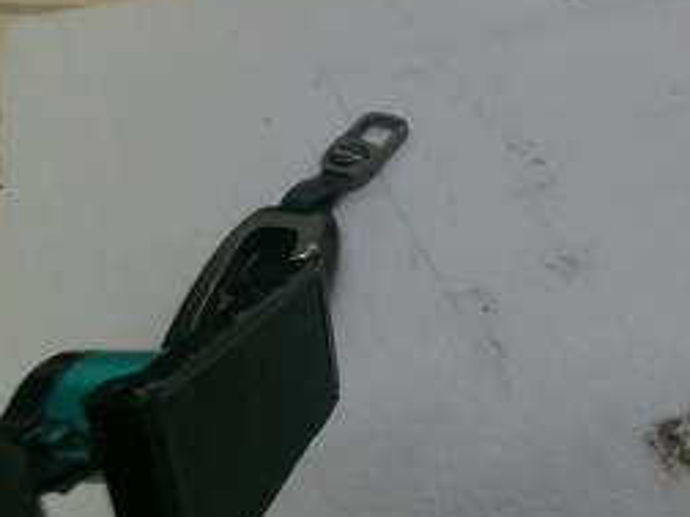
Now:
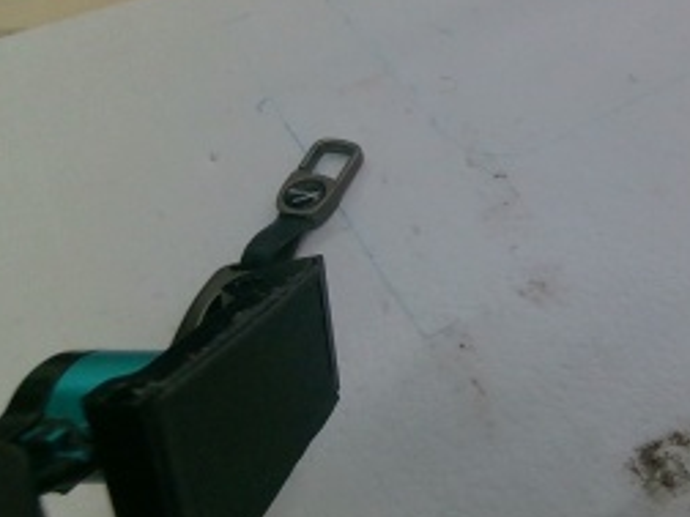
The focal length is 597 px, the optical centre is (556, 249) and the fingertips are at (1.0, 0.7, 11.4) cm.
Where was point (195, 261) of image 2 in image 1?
[235, 205]
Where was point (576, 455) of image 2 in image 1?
[592, 423]
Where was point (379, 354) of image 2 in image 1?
[402, 307]
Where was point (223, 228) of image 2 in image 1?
[266, 179]
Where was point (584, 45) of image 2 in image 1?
[630, 58]
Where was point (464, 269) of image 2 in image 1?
[495, 239]
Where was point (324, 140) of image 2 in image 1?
[372, 113]
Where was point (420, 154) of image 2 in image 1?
[463, 135]
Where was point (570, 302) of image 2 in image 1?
[599, 280]
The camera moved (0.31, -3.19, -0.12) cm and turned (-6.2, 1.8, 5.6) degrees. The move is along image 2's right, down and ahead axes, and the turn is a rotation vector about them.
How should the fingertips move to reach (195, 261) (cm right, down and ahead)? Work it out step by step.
Match in image 1: (235, 205)
Lens distortion: small
Without the rotation = (235, 205) rotated by (6.2, -1.8, -5.6) degrees = (201, 172)
Shift in y = 172 − 261 = -89 px
Pixels from centre = 172 − 249 = -77 px
Depth = (focal length × move down − pixels from centre × move ahead) / shift = (597 × (-3.19) − (-77) × (-0.12)) / (-89) = (-1904.43 − 9.24) / (-89) = -1913.67 / (-89) = 21.5 cm
Right of the camera = (x − centre x) × depth / focal length = (195 − 556) × 21.5 / 597 = -13.0 cm
Down from the camera = (y − centre y) × depth / focal length = (261 − 249) × 21.5 / 597 = 0.4 cm
From the fingertips = (right, down, depth) − fingertips = (-13.0, 0.4, 21.5) − (1.0, 0.7, 11.4) = (-14.0, -0.3, 10.1) cm
Between the fingers? no
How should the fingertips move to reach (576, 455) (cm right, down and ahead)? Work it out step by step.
Match in image 1: (592, 423)
Lens distortion: small
Without the rotation = (592, 423) rotated by (6.2, -1.8, -5.6) degrees = (586, 351)
Shift in y = 351 − 455 = -104 px
Pixels from centre = 351 − 249 = 102 px
Depth = (focal length × move down − pixels from centre × move ahead) / shift = (597 × (-3.19) − 102 × (-0.12)) / (-104) = (-1904.43 − (-12.24)) / (-104) = -1892.19 / (-104) = 18.2 cm
Right of the camera = (x − centre x) × depth / focal length = (576 − 556) × 18.2 / 597 = 0.6 cm
Down from the camera = (y − centre y) × depth / focal length = (455 − 249) × 18.2 / 597 = 6.3 cm
From the fingertips = (right, down, depth) − fingertips = (0.6, 6.3, 18.2) − (1.0, 0.7, 11.4) = (-0.4, 5.6, 6.8) cm
Between the fingers? no
